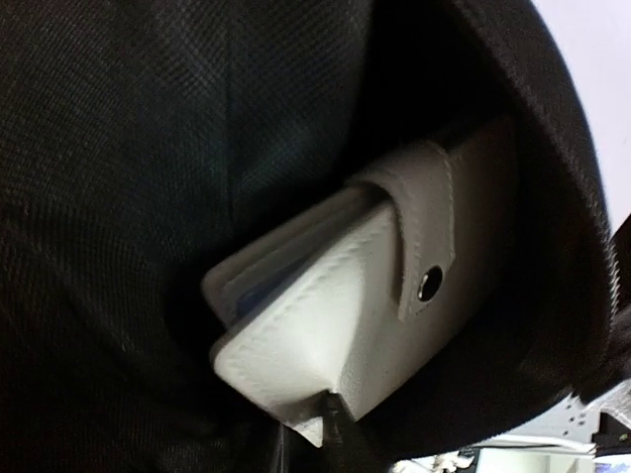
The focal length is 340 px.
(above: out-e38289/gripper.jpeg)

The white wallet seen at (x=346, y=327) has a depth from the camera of 7.6 cm.
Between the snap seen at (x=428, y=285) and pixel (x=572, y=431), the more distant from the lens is pixel (x=572, y=431).
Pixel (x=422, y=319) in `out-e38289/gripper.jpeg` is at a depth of 9.0 cm.
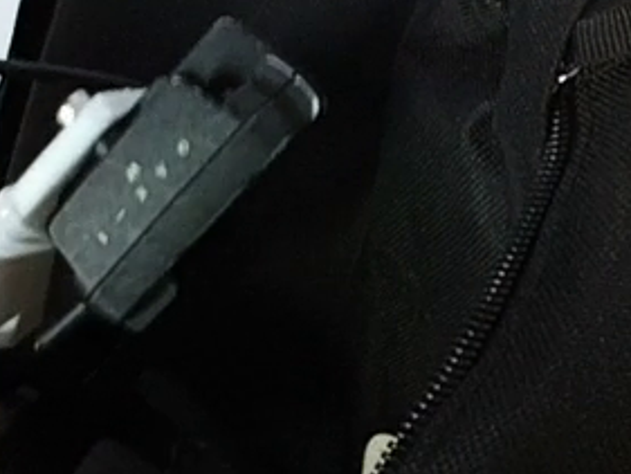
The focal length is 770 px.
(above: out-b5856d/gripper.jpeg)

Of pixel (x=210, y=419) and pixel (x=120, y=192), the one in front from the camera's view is pixel (x=120, y=192).
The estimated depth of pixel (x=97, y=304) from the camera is 12.6 cm.
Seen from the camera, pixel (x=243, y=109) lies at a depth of 11.9 cm.
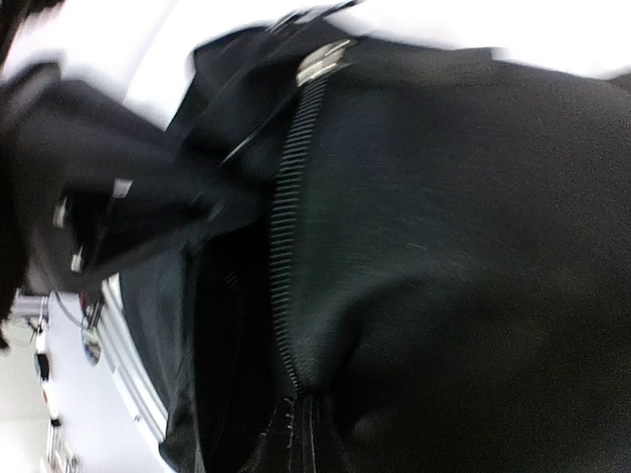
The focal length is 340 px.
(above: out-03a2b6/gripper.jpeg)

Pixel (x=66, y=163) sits 7.2 cm from the camera.
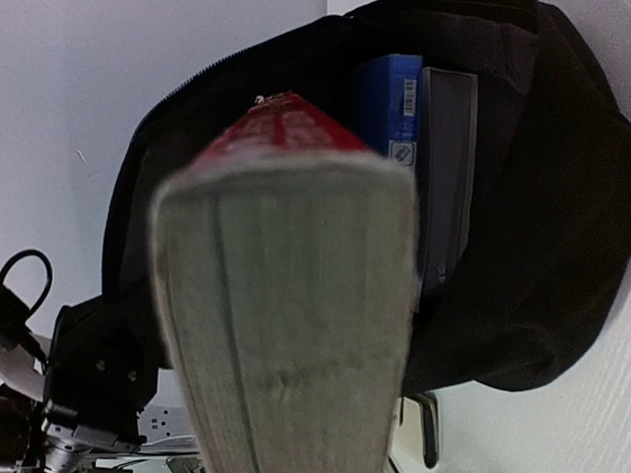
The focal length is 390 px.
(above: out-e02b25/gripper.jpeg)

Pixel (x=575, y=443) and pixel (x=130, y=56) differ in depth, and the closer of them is pixel (x=575, y=443).
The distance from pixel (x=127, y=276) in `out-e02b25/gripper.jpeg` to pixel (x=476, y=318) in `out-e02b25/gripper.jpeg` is 17.8 cm.
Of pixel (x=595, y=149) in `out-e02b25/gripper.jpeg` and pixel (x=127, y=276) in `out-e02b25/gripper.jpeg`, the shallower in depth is pixel (x=595, y=149) in `out-e02b25/gripper.jpeg`.
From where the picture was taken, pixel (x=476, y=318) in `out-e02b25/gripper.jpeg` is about 16.4 cm away.
